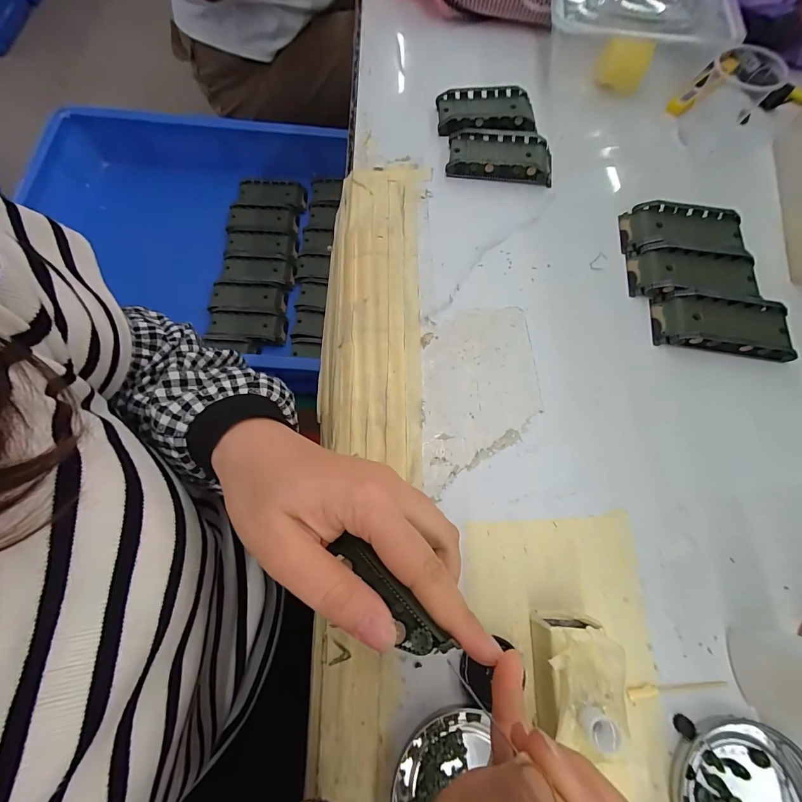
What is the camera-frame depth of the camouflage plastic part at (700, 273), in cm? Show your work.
Opposite edges: (626, 273), (755, 273)
Physical size parallel to the image plane ≈ 10.4 cm
Apparent size = 755 − 626 = 129 px
Focal length ≈ 360 px
Depth = focal length × physical size ÷ apparent size = 360 × 10.4 ÷ 129 = 29.0 cm
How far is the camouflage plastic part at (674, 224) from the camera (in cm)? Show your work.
Opposite edges: (618, 227), (740, 227)
Physical size parallel to the image plane ≈ 10.4 cm
Apparent size = 740 − 618 = 122 px
Depth = focal length × physical size ÷ apparent size = 360 × 10.4 ÷ 122 = 30.7 cm
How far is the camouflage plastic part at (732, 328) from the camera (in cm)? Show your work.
Opposite edges: (650, 314), (790, 333)
Physical size parallel to the image plane ≈ 10.8 cm
Apparent size = √((790 − 650)² + (333 − 314)²) = 141 px
Depth = focal length × physical size ÷ apparent size = 360 × 10.8 ÷ 141 = 27.6 cm
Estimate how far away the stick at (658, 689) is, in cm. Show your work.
Opposite edges: (627, 696), (724, 680)
Physical size parallel to the image plane ≈ 5.6 cm
Apparent size = √((724 − 627)² + (696 − 680)²) = 98 px
Depth = focal length × physical size ÷ apparent size = 360 × 5.6 ÷ 98 = 20.6 cm
